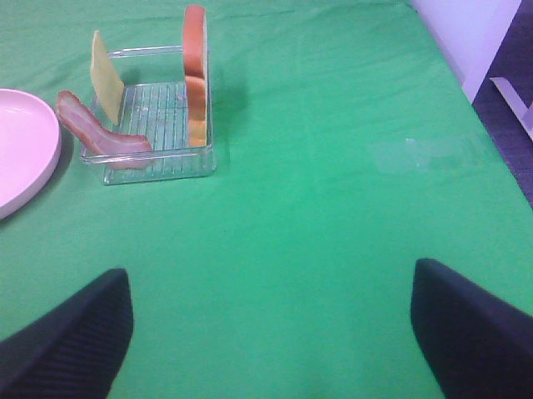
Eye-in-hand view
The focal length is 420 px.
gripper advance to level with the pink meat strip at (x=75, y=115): 12.4 in.
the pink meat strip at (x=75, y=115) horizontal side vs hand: Left.
